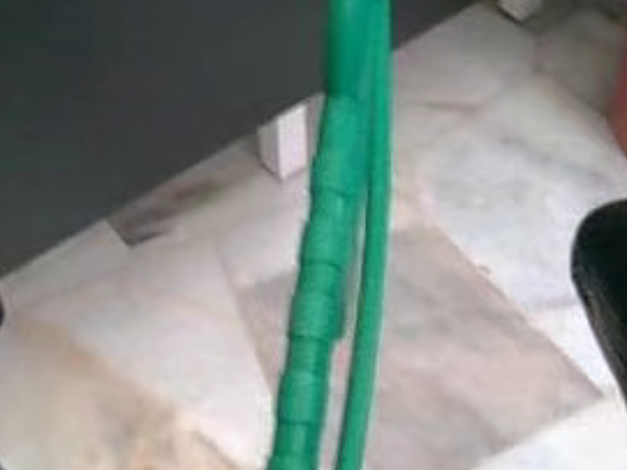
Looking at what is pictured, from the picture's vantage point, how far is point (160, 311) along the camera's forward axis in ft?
3.059

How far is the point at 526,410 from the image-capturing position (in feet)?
2.897

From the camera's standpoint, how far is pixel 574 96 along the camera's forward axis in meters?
1.075

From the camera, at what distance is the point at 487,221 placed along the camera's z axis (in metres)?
0.988

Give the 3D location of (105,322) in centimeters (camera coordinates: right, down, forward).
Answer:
(-20.1, 8.7, 92.6)

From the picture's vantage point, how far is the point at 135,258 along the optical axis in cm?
96.5

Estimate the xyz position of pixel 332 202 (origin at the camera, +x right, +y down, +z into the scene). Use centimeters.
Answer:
(0.2, -0.3, 10.6)

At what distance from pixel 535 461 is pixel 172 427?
32.1 centimetres

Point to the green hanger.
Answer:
(341, 218)

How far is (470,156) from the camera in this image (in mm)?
1031

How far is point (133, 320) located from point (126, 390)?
7.2 cm

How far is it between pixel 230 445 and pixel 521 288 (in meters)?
0.319

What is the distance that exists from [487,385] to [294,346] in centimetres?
81.8

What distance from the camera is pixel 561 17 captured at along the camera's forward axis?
44.92 inches

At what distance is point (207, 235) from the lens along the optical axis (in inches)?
38.59
